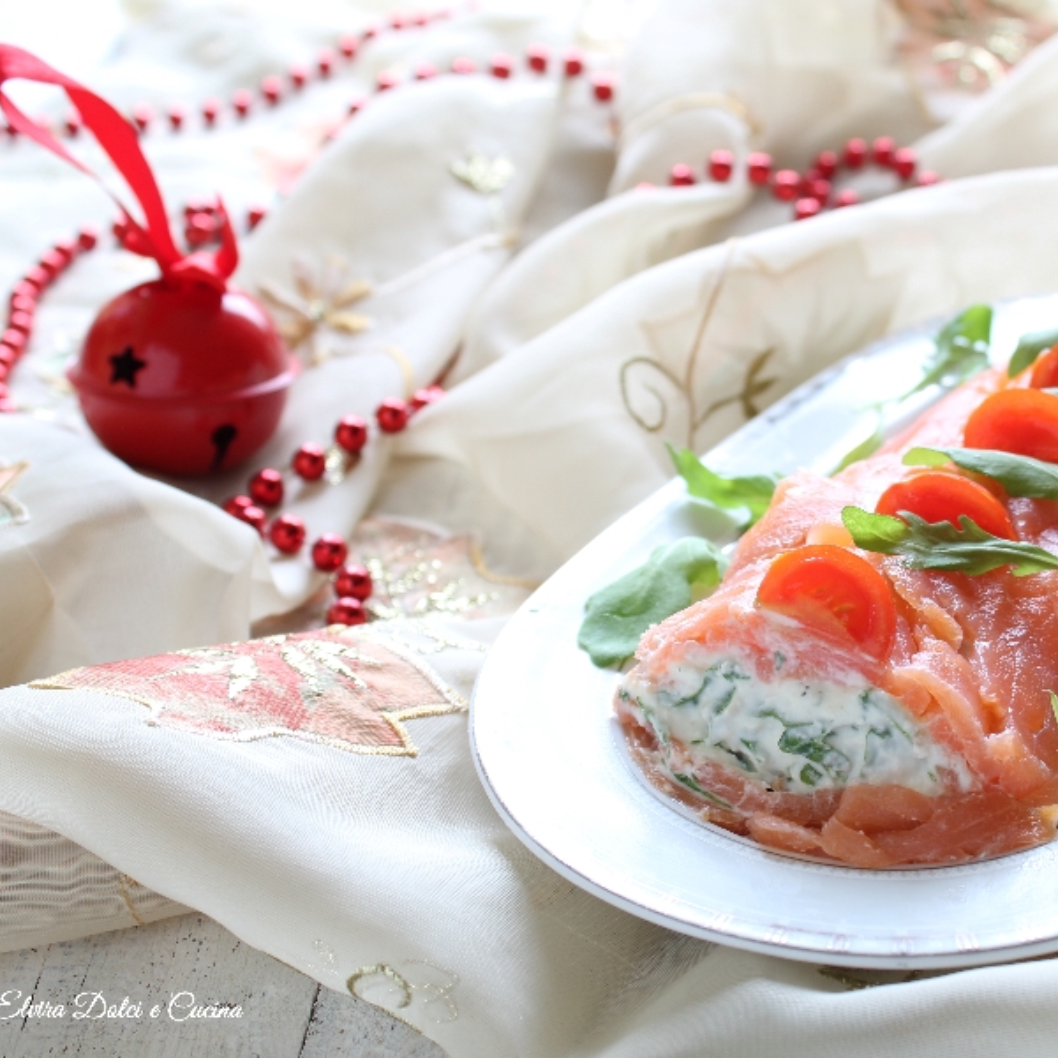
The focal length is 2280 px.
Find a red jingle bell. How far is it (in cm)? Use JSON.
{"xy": [168, 327], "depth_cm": 72.3}
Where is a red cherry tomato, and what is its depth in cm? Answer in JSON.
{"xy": [947, 501], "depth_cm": 58.9}
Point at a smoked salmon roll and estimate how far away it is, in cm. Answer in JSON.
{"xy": [960, 651], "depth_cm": 57.1}
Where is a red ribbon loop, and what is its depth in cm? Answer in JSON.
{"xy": [120, 157], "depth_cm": 72.7}
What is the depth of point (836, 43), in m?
0.951
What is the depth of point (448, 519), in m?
0.764
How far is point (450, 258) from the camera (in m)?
0.870
